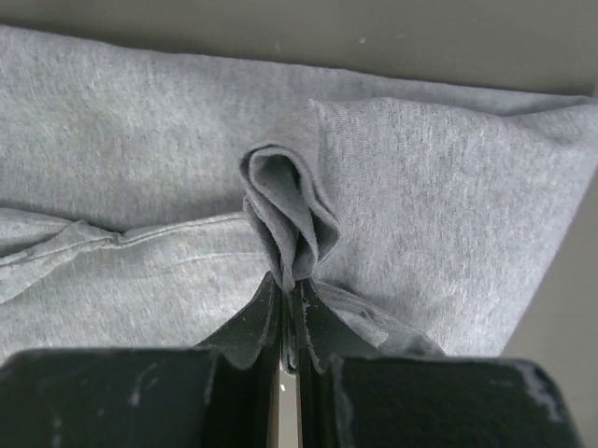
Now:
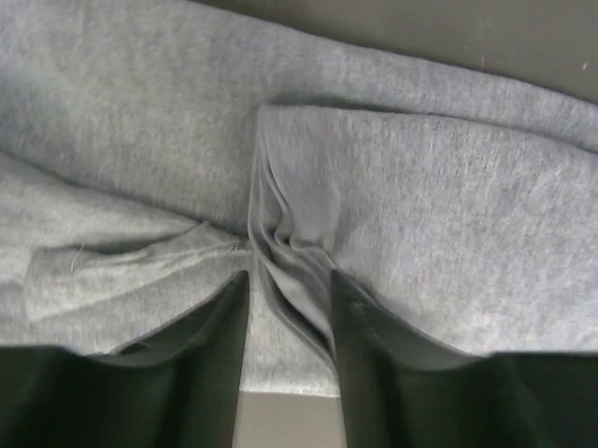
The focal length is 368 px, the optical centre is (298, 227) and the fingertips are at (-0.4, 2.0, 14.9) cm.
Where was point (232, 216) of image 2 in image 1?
[105, 212]
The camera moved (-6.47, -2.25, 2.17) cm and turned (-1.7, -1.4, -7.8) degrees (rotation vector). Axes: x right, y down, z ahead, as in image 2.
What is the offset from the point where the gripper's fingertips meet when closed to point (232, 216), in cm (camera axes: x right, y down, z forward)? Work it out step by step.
In image 1: (105, 212)
Lens distortion: small
With the camera's turn undone = (105, 212) rotated by (1.7, 1.4, 7.8) degrees = (120, 176)
Parallax in x = 120 − 232 = -112 px
Pixels from centre = 120 − 298 = -178 px
Depth = (focal length × move right − pixels from centre × move ahead) / parallax = (368 × (-6.47) − (-178) × 2.17) / (-112) = (-2380.96 − (-386.26)) / (-112) = -1994.7 / (-112) = 17.8 cm
Right of the camera = (x − centre x) × depth / focal length = (232 − 298) × 17.8 / 368 = -3.2 cm
Down from the camera = (y − centre y) × depth / focal length = (216 − 227) × 17.8 / 368 = -0.5 cm
Offset = (right, down, depth) − fingertips = (-3.2, -0.5, 17.8) − (-0.4, 2.0, 14.9) = (-2.8, -2.5, 2.9) cm
Is that point where the fingertips would close? no
